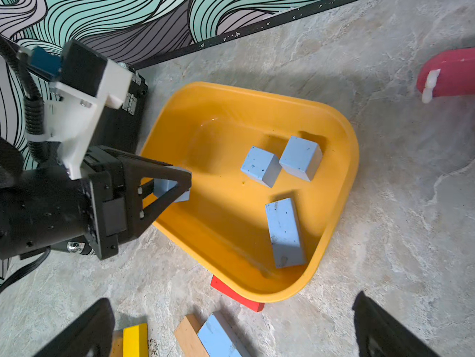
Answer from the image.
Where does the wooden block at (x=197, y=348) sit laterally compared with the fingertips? Left: 33 millimetres.
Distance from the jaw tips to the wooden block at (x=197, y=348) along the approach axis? 88 millimetres.
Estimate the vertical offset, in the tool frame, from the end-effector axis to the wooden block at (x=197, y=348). Down: 179 millimetres.
